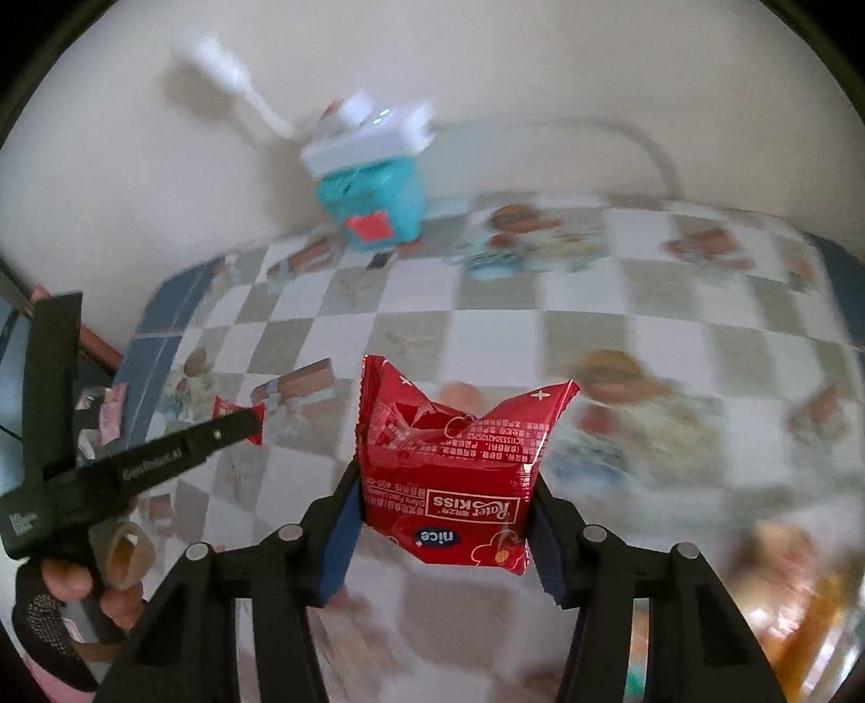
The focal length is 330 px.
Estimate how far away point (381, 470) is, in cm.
9.0
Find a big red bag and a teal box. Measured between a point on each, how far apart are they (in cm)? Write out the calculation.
Big red bag: at (448, 479), depth ≈ 8.6 cm
Teal box: at (377, 203), depth ≈ 24.6 cm
Gap across the image ≈ 18.2 cm
Depth gap = 24.6 - 8.6 = 16.0 cm
Total distance = sqrt(gap across the image^2 + depth gap^2) = sqrt(18.2^2 + 16.0^2) = 24.2 cm
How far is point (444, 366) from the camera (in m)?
0.227
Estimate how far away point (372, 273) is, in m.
0.291
